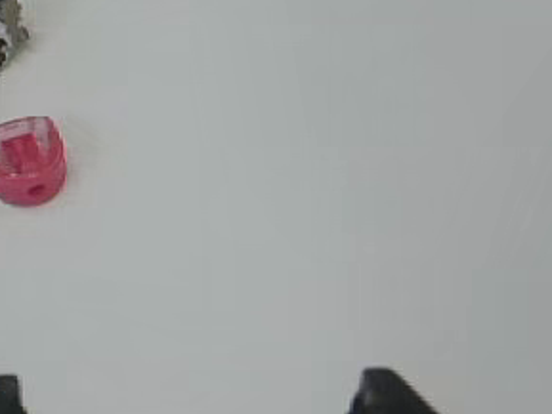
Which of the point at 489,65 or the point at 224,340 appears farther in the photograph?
the point at 489,65

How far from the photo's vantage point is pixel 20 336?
0.36 m

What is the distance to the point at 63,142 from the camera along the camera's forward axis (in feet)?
1.40

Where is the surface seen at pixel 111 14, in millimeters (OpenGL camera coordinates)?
(-85, 100, -482)

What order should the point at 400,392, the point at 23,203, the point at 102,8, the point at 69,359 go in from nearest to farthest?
the point at 400,392
the point at 69,359
the point at 23,203
the point at 102,8

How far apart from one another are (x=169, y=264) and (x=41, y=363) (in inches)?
2.68

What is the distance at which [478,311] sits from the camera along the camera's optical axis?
39.5cm

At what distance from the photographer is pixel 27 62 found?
0.46 meters

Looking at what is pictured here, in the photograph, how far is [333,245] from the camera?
40.8 cm

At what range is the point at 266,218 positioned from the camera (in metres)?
0.41

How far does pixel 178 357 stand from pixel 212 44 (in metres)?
0.18

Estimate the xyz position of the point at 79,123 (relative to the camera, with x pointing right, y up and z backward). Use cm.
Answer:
(-9.3, 4.0, -43.5)

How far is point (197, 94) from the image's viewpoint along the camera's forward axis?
454 millimetres

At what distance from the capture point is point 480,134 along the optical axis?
0.46 m

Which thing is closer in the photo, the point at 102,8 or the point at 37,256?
the point at 37,256

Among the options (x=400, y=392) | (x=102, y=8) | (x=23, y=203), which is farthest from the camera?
(x=102, y=8)

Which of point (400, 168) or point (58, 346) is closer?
point (58, 346)

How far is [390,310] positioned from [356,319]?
0.051 ft

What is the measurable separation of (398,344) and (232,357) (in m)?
0.07

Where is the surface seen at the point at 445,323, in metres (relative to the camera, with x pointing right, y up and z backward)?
(0.069, -0.047, -0.390)

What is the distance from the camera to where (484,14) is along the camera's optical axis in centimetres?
50.7

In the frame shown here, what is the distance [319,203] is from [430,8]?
14.8 cm

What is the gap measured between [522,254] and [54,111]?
0.22 m
